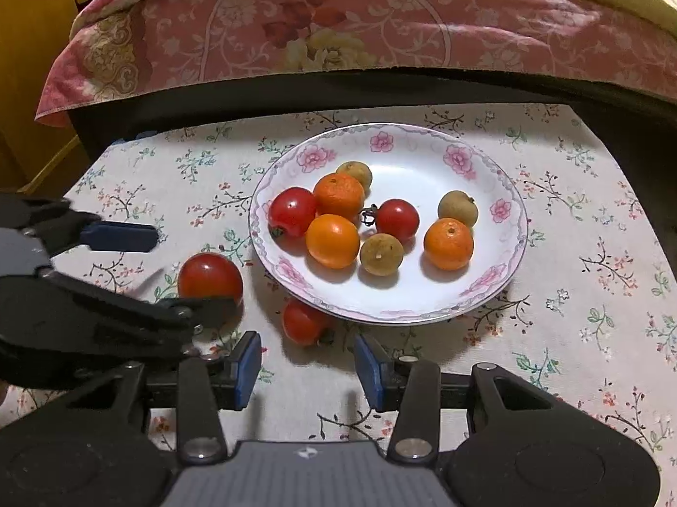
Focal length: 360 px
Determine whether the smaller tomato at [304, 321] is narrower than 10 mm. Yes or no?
no
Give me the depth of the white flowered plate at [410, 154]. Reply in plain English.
279 mm from the camera.
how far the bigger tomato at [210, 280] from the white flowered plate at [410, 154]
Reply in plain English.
Around 187 mm.
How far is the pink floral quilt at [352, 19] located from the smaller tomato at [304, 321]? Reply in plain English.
Roughly 275 mm in a straight line.
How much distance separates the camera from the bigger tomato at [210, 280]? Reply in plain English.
That's 202 mm.
